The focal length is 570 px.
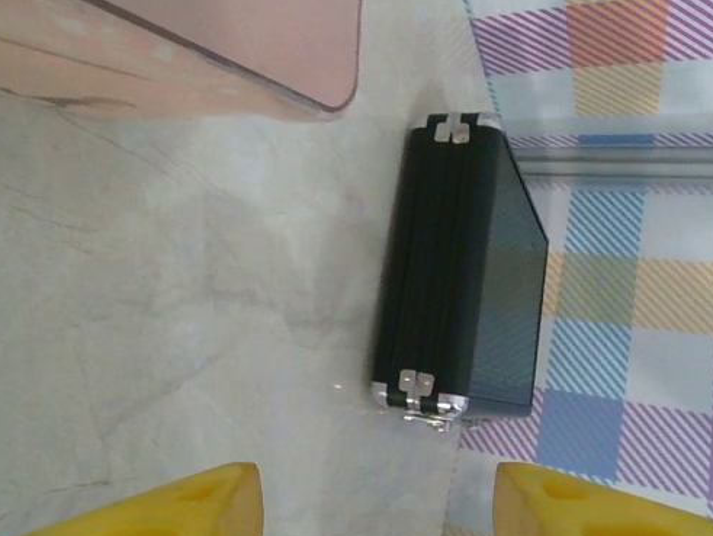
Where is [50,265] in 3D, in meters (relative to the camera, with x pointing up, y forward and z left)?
(0.001, 0.172, 0.092)

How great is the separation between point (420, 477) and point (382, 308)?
19.8cm

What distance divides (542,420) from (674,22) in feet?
1.42

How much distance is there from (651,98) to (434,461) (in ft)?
1.48

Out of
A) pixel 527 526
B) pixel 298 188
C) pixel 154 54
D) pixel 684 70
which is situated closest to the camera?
pixel 527 526

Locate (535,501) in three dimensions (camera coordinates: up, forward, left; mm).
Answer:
(-31, 74, -24)

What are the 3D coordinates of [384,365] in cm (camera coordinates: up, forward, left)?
(-6.3, 37.0, -1.8)

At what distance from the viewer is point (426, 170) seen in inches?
15.31

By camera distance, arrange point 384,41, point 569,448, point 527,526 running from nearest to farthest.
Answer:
point 527,526
point 384,41
point 569,448

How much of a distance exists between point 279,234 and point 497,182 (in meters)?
0.17

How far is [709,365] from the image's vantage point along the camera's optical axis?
1.996ft

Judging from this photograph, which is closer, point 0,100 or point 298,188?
point 0,100

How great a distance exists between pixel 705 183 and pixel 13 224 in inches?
28.96

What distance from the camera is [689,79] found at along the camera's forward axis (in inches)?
22.56

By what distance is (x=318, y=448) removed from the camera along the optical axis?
33.2cm

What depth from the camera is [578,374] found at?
65.7 cm

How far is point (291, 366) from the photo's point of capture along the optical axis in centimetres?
29.8

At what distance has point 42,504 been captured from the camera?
6.91 inches

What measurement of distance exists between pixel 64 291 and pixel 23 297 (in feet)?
0.04

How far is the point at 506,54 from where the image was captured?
23.61 inches

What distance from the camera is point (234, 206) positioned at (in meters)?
0.25

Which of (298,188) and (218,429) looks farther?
(298,188)
